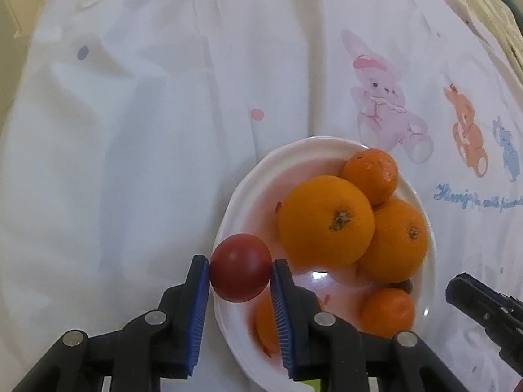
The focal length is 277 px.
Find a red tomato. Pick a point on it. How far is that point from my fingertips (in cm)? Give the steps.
Where the fingertips would meet: at (238, 268), depth ≈ 13.1 cm
Red tomato: at (240, 275), depth ≈ 11.6 cm
Ahead = object depth − fingertip depth = 11.6 − 13.1 = -1.5 cm
Right of the fingertips ≈ 0.1 cm
Down from the fingertips ≈ -0.1 cm
Distance = √(ahead² + right² + down²) = √((-1.5)² + 0.1² + (-0.1)²) = 1.5 cm
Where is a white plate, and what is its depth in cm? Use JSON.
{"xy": [237, 200], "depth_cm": 16.5}
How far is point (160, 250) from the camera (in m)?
0.152
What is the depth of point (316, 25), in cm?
23.3
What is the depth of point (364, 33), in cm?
27.2
